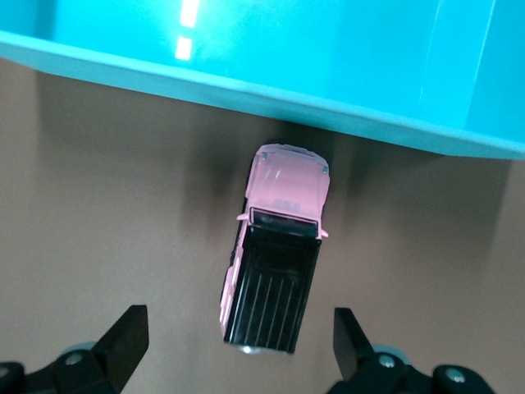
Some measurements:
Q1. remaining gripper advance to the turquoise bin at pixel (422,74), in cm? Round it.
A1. roughly 8 cm

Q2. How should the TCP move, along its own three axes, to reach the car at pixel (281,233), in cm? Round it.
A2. 2 cm right, 4 cm up and 2 cm forward

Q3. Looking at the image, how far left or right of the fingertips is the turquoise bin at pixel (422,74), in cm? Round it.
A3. 12 cm right

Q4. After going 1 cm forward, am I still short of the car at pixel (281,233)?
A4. yes

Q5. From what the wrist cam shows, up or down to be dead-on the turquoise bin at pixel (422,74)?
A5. up

